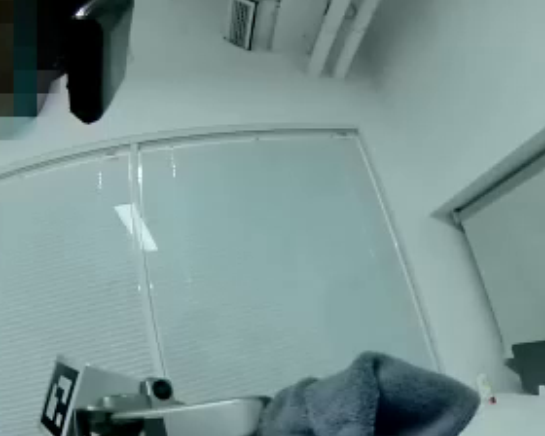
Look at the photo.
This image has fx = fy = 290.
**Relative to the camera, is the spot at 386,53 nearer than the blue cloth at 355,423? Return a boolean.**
false

